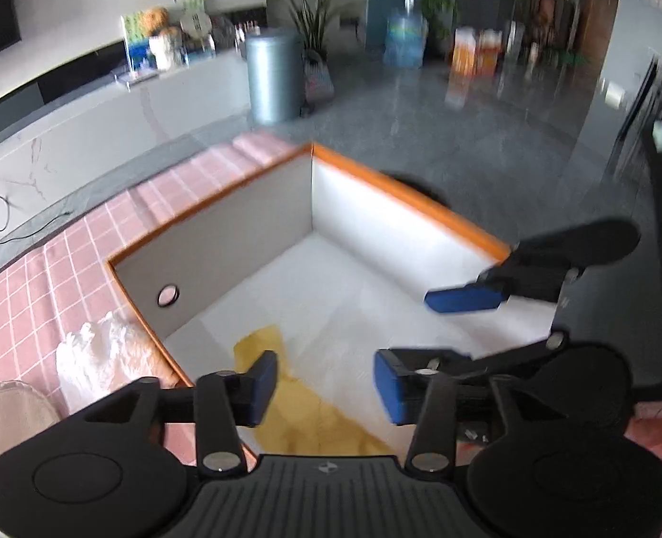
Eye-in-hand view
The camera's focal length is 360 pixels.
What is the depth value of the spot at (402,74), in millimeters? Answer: About 1968 millimeters.
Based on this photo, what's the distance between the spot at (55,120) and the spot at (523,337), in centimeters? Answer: About 154.2 centimeters.
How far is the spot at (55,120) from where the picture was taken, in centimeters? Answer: About 96.8 centimeters.
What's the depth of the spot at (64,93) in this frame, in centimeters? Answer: About 105.7 centimeters.
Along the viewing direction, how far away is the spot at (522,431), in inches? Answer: About 2.5 inches.
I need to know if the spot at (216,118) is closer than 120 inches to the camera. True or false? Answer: True.
